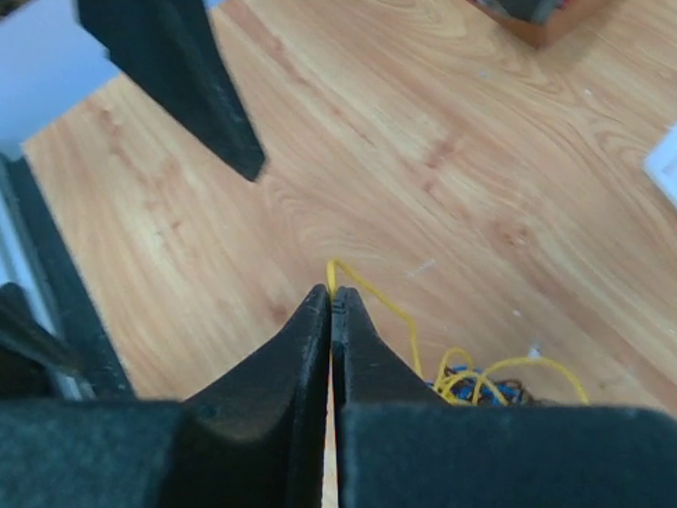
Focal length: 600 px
(1) please estimate depth for the spot at (510, 198)
Give it in cm.
Solution: 41.6 centimetres
(2) What's the depth to the spot at (228, 159) in cm?
Solution: 19.4 centimetres
(3) Depth comparison between the spot at (468, 246) and the spot at (448, 71): which is farther?
Solution: the spot at (448, 71)
